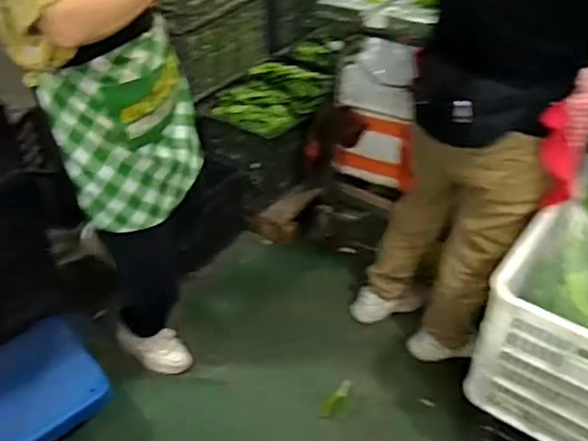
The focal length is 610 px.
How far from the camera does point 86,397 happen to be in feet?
4.753

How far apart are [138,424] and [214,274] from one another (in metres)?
0.501

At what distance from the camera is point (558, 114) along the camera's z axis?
1.238 metres

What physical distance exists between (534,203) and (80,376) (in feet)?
3.651

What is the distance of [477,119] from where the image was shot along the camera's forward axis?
1.233 meters

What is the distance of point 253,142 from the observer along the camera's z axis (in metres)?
2.065

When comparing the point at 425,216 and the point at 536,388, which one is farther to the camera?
the point at 425,216

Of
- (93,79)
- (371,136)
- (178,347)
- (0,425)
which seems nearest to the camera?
(93,79)

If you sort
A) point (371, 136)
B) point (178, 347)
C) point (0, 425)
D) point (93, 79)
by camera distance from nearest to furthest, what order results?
point (93, 79) → point (0, 425) → point (178, 347) → point (371, 136)

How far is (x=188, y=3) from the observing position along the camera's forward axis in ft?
6.481

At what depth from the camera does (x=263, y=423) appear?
1696 mm

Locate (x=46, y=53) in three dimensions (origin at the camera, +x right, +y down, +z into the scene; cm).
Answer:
(-46.5, -31.5, 107.1)

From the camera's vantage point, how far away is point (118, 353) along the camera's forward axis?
1.785m

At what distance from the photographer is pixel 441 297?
1.599m

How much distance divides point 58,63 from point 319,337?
110.8 cm

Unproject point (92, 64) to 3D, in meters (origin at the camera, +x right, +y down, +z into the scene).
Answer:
(-0.403, -0.313, 1.152)

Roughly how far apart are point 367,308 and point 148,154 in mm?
861

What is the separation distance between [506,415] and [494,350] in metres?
0.170

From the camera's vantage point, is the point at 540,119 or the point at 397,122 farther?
the point at 397,122

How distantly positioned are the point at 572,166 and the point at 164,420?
3.827 feet

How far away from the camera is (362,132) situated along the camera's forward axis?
1.900m

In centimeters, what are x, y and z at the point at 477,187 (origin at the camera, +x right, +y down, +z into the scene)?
(38.2, -7.3, 140.8)

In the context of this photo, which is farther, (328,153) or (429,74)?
(328,153)
